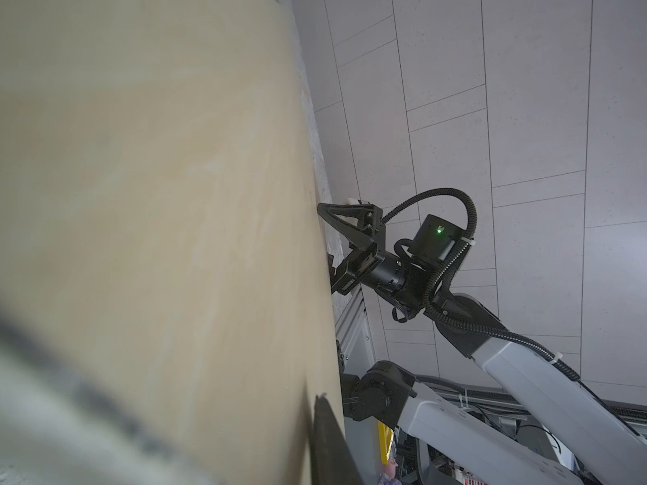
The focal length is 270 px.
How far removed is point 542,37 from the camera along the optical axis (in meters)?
0.489

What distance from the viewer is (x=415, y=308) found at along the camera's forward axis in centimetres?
41.1

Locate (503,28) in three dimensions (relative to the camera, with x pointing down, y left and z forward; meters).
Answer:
(-0.332, -0.292, 0.499)

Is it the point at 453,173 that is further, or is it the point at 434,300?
the point at 453,173

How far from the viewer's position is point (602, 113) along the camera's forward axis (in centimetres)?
49.5

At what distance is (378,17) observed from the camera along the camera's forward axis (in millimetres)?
545

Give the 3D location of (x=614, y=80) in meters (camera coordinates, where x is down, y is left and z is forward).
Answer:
(-0.231, -0.439, 0.479)

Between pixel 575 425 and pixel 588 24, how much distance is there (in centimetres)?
52.9

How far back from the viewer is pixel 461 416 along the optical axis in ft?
1.273

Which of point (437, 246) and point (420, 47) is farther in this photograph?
point (420, 47)

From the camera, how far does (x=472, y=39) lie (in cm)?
51.5

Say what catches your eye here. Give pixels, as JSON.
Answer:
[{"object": "blurred board", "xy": [125, 210]}]

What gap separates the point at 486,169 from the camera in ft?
1.861

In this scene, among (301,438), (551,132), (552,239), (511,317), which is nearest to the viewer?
(301,438)

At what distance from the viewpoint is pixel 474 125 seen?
0.553 metres

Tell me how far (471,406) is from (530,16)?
0.752 metres

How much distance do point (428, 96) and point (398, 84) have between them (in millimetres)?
61

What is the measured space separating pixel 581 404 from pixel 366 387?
243 mm
